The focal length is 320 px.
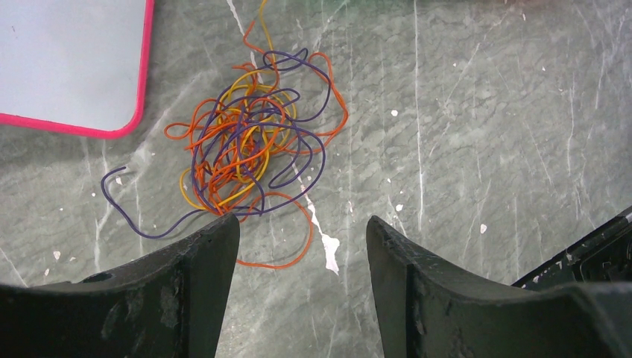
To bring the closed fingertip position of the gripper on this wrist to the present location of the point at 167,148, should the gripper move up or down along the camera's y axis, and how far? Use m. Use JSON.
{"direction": "up", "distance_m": 0.044}

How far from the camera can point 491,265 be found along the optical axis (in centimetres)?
34.9

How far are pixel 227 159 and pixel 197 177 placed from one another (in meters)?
0.03

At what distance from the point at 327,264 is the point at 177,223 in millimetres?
134

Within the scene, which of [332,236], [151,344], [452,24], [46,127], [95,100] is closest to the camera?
[151,344]

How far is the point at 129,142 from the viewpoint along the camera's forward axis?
0.825 ft

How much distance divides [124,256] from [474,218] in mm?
334

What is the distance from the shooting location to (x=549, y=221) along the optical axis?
37.9cm

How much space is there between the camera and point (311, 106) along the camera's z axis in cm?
29.9

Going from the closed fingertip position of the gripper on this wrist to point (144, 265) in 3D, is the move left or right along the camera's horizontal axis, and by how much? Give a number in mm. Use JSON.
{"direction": "left", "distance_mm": 39}

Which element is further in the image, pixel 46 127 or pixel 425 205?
pixel 425 205

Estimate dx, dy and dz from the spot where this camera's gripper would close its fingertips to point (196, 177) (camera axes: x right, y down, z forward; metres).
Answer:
(-0.090, -0.021, 0.110)

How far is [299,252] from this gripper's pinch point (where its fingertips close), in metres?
0.14

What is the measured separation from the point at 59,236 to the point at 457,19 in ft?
1.41

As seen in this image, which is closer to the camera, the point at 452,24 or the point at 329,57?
the point at 329,57

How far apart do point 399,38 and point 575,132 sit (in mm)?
266

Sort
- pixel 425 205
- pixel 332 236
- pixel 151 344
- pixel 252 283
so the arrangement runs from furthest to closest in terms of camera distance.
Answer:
pixel 425 205 → pixel 332 236 → pixel 252 283 → pixel 151 344

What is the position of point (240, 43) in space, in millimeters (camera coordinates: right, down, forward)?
(-66, -121, 283)

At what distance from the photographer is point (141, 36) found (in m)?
0.24

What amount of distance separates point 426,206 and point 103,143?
0.966 feet

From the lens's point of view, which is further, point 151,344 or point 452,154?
point 452,154

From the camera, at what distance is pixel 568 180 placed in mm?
392

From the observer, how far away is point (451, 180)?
34.0 cm

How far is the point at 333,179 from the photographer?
0.30 metres

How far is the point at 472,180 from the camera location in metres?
0.35

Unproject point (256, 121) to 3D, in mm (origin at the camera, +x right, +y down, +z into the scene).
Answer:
(-51, -50, 275)

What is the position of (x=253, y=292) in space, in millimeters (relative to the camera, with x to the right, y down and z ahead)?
(-52, 95, 273)
